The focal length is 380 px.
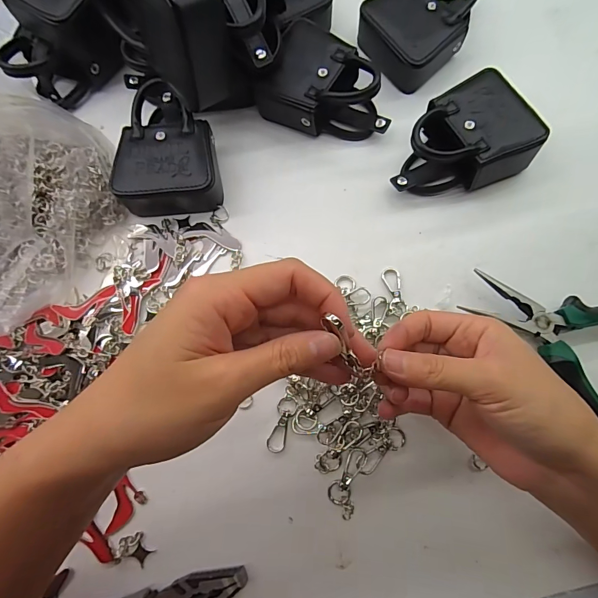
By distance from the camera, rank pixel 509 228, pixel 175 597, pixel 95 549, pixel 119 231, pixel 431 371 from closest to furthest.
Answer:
pixel 431 371
pixel 175 597
pixel 95 549
pixel 509 228
pixel 119 231

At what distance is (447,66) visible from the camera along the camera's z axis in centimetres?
33.8

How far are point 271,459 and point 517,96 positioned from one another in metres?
0.325

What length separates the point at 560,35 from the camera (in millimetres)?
334

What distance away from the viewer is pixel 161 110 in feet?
1.115

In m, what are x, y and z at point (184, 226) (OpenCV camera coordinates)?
(-0.090, -0.057, 0.316)

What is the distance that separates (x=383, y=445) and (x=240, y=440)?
0.336ft

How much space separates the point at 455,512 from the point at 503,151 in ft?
0.837

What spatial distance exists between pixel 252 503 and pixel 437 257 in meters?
0.226

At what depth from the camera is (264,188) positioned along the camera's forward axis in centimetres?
32.6

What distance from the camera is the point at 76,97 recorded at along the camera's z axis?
0.356 m

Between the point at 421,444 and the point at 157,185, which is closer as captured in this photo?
the point at 421,444

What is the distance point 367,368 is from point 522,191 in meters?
0.219

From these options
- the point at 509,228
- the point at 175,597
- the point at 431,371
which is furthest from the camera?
the point at 509,228

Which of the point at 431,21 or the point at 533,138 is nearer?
the point at 533,138

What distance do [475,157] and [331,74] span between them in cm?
13.0

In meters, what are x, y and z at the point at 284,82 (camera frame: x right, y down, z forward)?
(-0.010, -0.169, 0.307)

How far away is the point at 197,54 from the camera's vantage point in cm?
26.1

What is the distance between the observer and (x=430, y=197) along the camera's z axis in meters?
0.305

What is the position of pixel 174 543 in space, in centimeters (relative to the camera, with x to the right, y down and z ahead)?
(-8.4, 16.7, 26.3)

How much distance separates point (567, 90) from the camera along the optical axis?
0.317 meters

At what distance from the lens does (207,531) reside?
263 millimetres

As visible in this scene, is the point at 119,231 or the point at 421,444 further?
the point at 119,231
